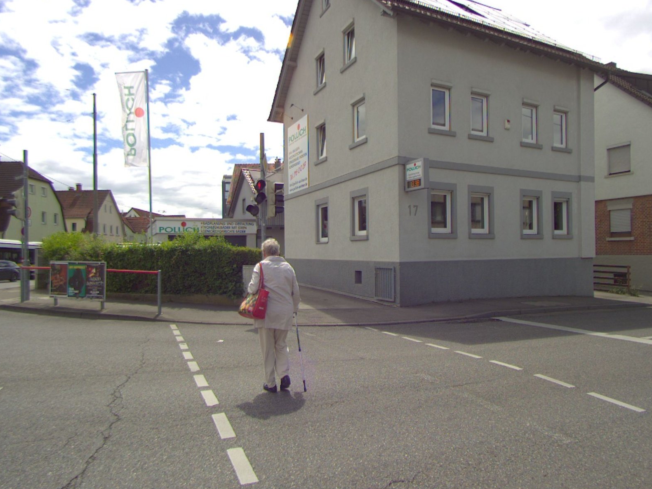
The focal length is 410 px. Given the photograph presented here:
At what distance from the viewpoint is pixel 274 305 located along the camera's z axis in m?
4.08

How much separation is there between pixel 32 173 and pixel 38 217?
4.52 meters

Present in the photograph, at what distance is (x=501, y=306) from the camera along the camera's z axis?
11.4m

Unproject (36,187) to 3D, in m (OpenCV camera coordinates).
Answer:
(-30.71, -5.76, 41.80)

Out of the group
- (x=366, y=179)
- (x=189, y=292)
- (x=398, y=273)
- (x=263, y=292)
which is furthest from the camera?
(x=366, y=179)

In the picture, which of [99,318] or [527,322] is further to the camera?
[527,322]

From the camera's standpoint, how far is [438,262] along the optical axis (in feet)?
41.5

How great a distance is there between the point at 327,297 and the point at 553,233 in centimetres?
874

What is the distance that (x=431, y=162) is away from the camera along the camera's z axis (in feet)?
41.3

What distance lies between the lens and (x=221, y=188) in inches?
2063

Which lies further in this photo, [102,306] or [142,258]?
[142,258]

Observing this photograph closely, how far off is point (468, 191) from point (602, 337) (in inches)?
260

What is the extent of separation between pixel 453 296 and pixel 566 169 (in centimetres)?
720

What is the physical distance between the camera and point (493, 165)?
13839mm

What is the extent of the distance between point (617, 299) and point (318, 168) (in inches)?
444

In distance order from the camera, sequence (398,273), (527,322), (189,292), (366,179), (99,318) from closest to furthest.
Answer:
(99,318) < (527,322) < (189,292) < (398,273) < (366,179)

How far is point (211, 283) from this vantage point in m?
10.9

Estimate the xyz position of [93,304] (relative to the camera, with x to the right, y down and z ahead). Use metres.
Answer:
(-6.06, 1.49, 10.32)

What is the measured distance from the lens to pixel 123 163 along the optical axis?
71.5 feet

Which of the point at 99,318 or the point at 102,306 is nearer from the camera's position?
the point at 99,318

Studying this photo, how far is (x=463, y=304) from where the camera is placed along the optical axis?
38.1ft

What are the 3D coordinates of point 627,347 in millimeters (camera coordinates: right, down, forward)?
(4965, 1632, 6898)

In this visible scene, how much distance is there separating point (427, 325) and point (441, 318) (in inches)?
49.9
